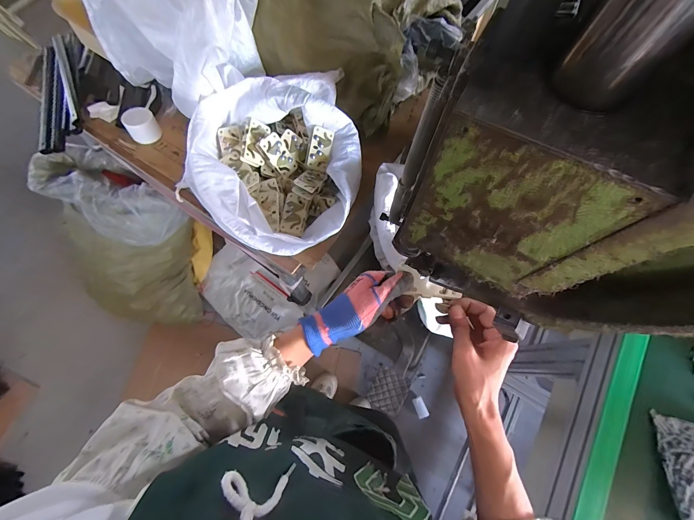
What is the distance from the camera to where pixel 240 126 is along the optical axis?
1.881ft

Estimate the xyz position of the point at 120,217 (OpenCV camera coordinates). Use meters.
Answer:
(-0.717, -0.134, 0.951)

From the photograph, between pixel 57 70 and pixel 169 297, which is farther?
pixel 169 297

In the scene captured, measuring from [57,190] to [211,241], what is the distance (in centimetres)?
53.5

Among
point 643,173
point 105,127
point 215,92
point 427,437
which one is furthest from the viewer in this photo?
point 427,437

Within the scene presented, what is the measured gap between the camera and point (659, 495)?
1.752 ft

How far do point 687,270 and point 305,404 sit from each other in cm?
59.7

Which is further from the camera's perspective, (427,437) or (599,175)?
(427,437)

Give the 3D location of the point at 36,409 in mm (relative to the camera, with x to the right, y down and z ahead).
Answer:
(-1455, 703, 1408)

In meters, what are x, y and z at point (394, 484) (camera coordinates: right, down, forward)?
(0.051, 0.240, 0.321)

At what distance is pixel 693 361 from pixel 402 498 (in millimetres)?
674

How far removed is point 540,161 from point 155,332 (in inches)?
68.89

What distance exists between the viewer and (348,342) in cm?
135.6

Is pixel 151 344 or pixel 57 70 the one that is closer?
pixel 57 70

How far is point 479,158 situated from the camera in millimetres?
124

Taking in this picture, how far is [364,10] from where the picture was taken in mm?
596

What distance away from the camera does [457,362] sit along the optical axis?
1.066ft

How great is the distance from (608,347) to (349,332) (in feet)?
1.988

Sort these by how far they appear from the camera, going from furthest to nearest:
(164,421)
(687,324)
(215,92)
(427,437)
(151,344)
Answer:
1. (151,344)
2. (427,437)
3. (215,92)
4. (164,421)
5. (687,324)

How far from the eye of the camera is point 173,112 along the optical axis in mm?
723

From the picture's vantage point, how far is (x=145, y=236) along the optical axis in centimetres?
103.1

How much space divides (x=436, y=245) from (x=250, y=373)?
0.248 metres

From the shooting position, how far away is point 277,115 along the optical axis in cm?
57.5
